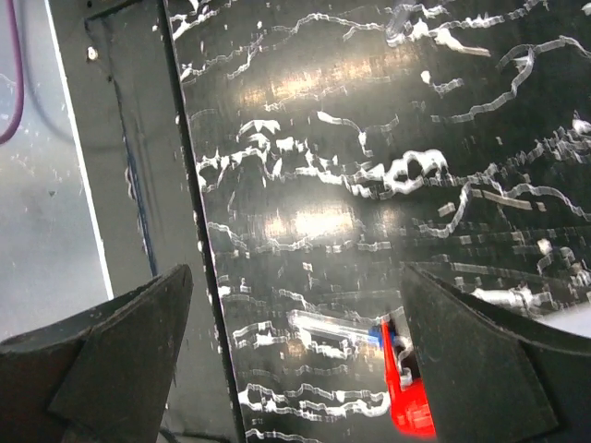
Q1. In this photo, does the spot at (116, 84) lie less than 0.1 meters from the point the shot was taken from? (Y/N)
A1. N

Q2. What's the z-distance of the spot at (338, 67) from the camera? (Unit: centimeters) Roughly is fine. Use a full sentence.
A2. The camera sees the spot at (338, 67) at a depth of 26 centimeters.

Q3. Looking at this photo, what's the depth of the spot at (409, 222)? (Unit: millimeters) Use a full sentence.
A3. The z-distance from the camera to the spot at (409, 222) is 261 millimeters.

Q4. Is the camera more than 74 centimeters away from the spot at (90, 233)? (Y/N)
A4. N

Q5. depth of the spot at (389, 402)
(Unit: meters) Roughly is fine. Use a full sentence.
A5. In camera coordinates, the spot at (389, 402) has a depth of 0.29 meters.

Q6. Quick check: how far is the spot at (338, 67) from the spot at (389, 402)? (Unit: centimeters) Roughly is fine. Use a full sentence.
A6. Taking depth into account, the spot at (338, 67) and the spot at (389, 402) are 26 centimeters apart.

